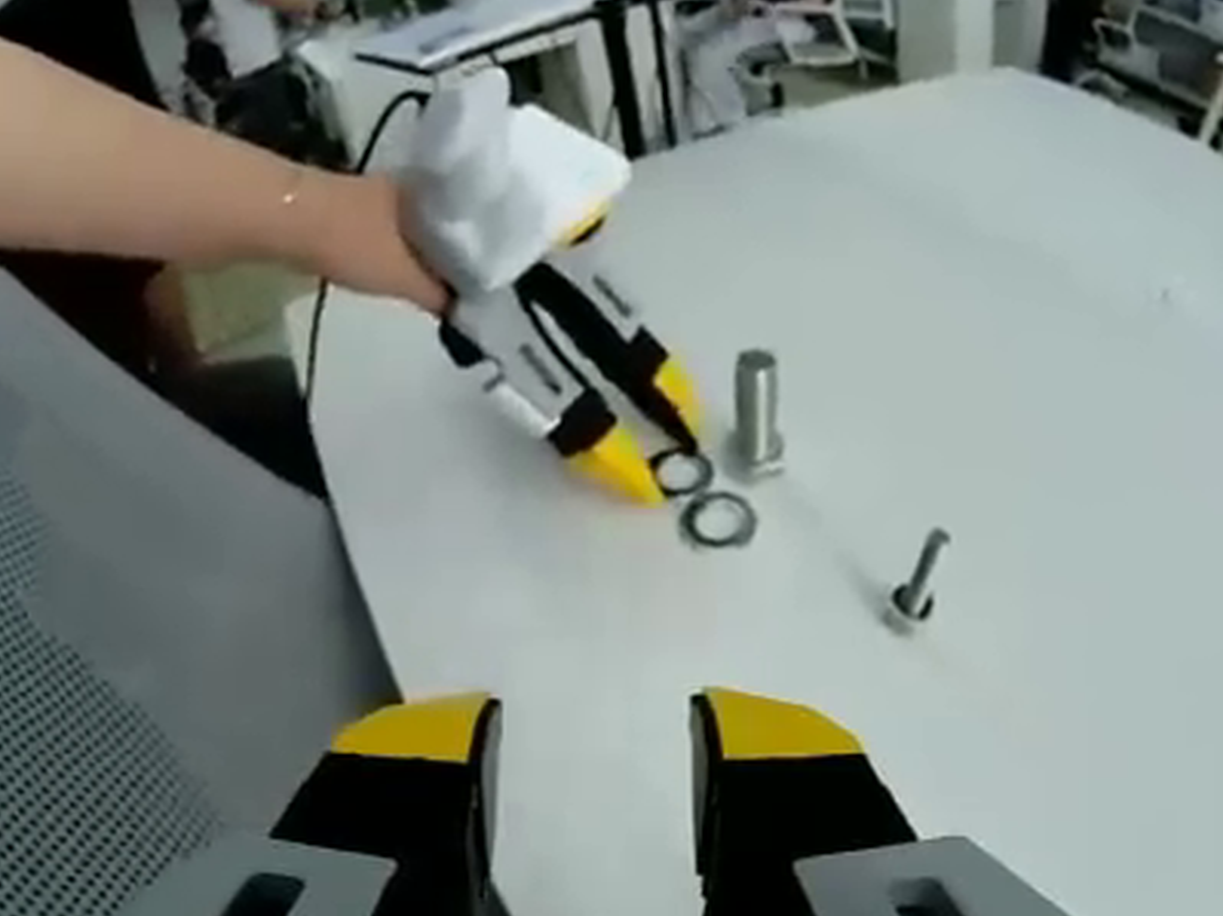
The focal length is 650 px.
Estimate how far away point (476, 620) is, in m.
0.284
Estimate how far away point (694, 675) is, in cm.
24.6
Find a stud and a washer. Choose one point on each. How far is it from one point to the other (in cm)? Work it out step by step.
Stud: at (758, 412), depth ~ 28.7 cm
Washer: at (718, 522), depth ~ 30.0 cm
Difference in the image plane ~ 5.5 cm
Depth difference = 30.0 - 28.7 = 1.3 cm
Straight-line distance = sqrt(difference in the image plane**2 + depth difference**2) = sqrt(5.5**2 + 1.3**2) = 5.7 cm
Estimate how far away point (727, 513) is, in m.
0.303
